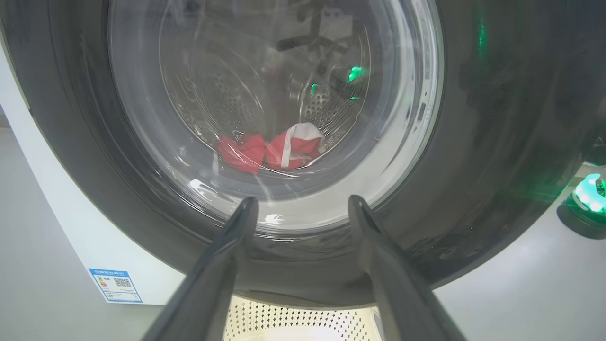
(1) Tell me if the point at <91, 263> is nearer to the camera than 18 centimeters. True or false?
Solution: False
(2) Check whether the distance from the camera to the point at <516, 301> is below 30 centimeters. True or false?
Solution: False
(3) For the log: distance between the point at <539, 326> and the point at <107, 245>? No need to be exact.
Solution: 96 centimeters
